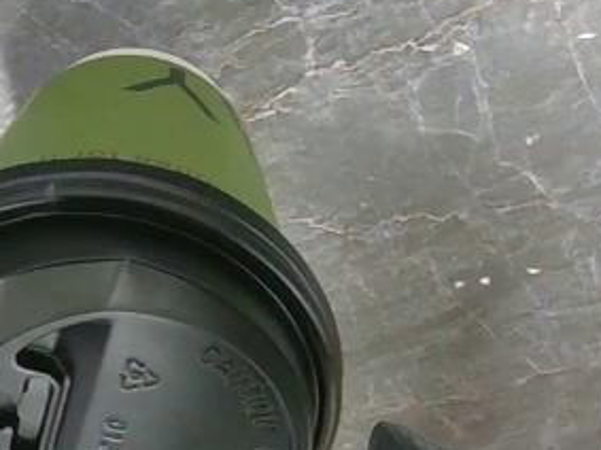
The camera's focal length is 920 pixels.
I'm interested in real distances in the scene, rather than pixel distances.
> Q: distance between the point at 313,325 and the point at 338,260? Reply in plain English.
The direct distance between the point at 313,325 and the point at 338,260 works out to 12.4 cm.
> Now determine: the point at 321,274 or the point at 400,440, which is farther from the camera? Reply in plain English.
Of the point at 321,274 and the point at 400,440, the camera is farther from the point at 321,274.
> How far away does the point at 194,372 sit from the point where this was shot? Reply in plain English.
Seen from the camera, the point at 194,372 lies at a depth of 14.9 cm.
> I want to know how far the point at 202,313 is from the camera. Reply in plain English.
The point at 202,313 sits 14.3 cm from the camera.
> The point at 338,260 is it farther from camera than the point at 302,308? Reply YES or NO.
YES
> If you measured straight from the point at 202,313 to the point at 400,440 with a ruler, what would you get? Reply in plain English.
distance from the point at 202,313 to the point at 400,440 is roughly 3.5 cm
